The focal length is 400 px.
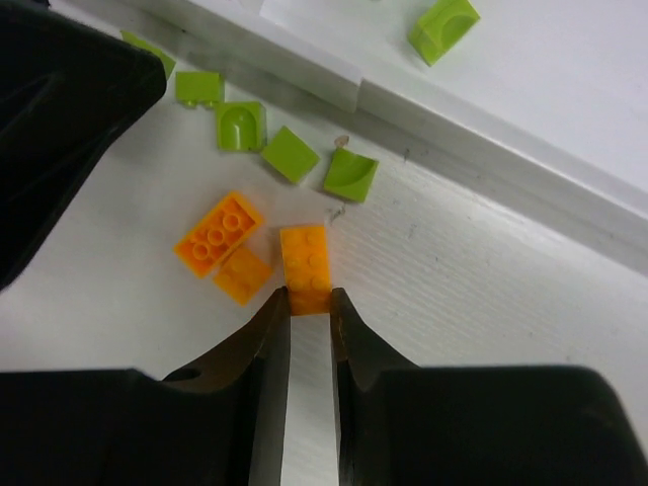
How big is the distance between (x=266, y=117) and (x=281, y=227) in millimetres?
41

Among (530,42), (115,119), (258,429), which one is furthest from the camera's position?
(530,42)

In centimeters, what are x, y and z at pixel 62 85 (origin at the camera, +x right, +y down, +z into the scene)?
(-5.8, -3.5, 8.7)

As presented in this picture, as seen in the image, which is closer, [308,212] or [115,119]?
[115,119]

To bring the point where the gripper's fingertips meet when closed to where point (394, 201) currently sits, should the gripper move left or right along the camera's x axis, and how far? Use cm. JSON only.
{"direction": "right", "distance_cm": 3.1}

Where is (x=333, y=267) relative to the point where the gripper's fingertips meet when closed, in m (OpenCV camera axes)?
(0.008, -0.011, 0.007)

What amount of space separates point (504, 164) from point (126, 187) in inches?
5.64

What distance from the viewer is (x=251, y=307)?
16.0 centimetres

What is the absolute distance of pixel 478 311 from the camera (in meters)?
0.157

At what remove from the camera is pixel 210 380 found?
69mm

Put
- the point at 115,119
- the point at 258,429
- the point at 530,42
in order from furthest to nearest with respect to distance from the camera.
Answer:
the point at 530,42, the point at 115,119, the point at 258,429

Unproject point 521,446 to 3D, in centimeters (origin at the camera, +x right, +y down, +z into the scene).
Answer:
(1.5, 1.5, 3.0)

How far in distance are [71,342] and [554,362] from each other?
0.657 feet

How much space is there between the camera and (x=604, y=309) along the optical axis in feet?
0.507

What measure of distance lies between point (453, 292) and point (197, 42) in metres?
0.135

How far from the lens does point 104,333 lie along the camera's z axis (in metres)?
0.164

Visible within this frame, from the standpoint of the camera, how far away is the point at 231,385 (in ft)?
0.211

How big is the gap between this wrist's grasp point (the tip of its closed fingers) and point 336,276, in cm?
1.4

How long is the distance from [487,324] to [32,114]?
0.157 m

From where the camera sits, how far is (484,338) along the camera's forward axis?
0.518ft

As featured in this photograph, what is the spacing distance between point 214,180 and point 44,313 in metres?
0.091

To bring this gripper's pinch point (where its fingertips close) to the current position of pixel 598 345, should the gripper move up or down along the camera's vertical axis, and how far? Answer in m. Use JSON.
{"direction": "down", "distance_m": 0.020}

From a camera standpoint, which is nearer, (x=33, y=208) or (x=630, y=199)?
(x=33, y=208)

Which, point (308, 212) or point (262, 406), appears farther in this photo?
point (308, 212)

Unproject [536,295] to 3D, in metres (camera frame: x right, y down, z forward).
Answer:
(0.082, 0.019, 0.155)

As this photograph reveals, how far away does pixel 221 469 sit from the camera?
0.064 meters

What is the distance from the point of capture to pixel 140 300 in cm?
16.1
